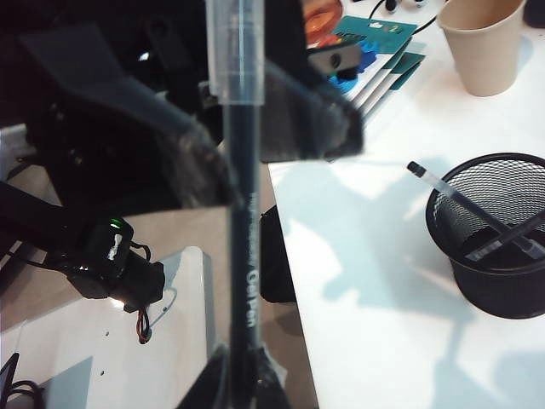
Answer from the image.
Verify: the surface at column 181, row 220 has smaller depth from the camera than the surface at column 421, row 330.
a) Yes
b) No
b)
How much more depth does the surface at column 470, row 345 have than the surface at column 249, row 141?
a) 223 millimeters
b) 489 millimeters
a)
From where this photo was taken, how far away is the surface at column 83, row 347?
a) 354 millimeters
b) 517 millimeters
b)
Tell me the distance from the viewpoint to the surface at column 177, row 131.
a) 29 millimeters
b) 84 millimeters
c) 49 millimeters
b)
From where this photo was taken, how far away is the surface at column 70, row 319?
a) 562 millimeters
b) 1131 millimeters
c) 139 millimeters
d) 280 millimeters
a)
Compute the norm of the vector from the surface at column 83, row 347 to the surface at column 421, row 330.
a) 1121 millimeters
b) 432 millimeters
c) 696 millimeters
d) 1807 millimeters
b)
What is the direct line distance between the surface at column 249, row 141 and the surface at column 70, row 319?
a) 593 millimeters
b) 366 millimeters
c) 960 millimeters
a)
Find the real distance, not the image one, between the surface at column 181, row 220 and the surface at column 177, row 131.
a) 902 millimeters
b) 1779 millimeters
b)
